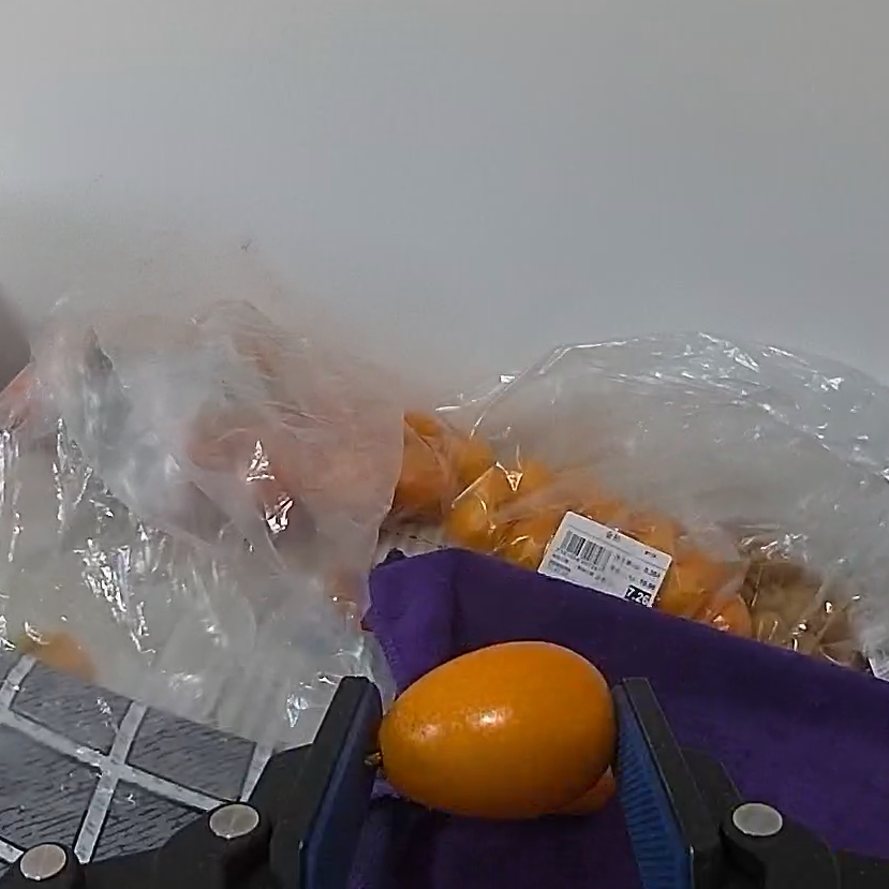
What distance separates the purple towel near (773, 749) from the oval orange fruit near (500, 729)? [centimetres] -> 22.3 centimetres
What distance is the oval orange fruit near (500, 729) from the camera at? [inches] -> 3.9 inches
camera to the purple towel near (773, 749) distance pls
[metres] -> 0.269 metres
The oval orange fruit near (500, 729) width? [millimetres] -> 40 millimetres
